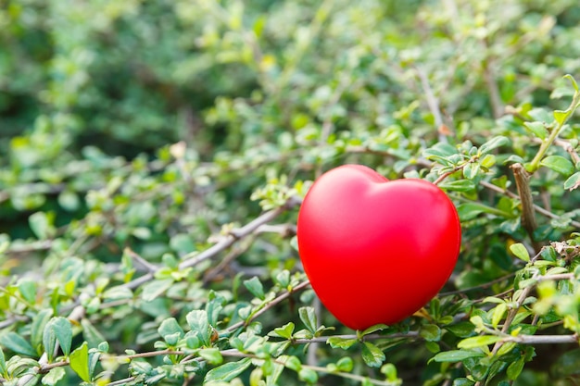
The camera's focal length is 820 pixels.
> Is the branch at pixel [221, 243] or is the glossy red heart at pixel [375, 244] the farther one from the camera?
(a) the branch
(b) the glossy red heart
a
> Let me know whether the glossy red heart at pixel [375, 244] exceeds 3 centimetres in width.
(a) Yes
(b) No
a
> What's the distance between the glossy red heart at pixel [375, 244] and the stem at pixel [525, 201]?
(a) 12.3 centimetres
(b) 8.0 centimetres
b
